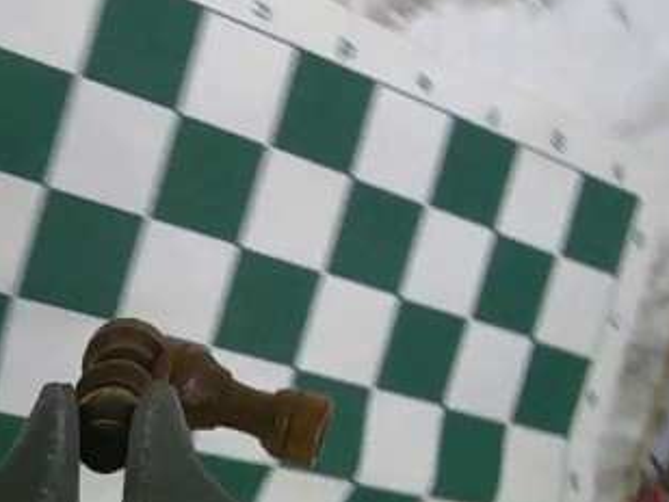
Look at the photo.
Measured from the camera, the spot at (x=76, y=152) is 0.30 m away.
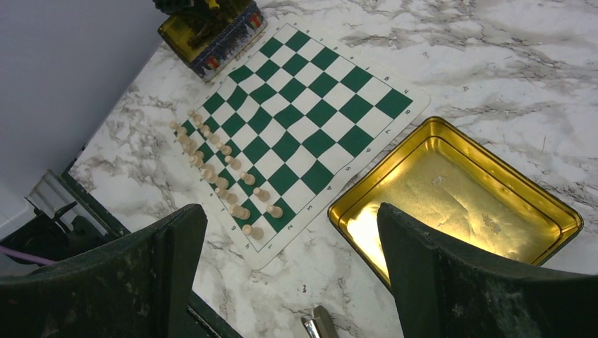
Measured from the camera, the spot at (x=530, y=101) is 0.36 m away.
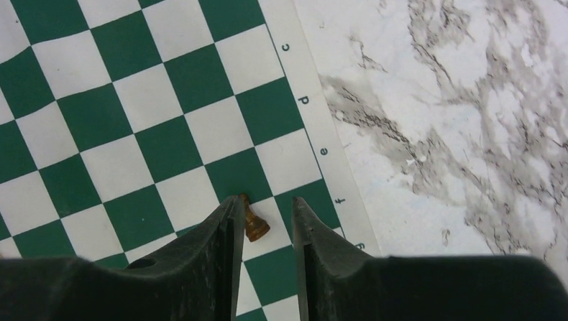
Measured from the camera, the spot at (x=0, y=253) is 0.21 m away.
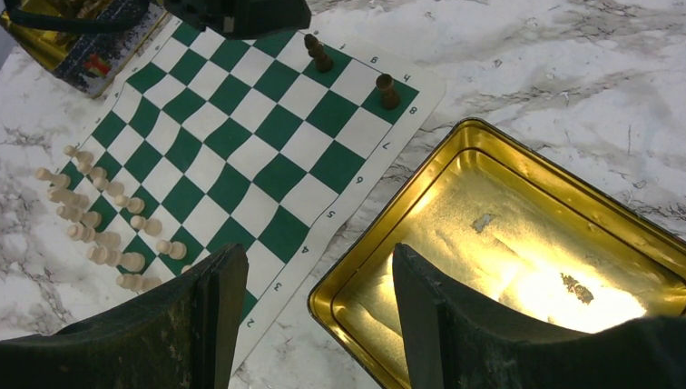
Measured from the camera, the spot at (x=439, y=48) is 0.35 m away.
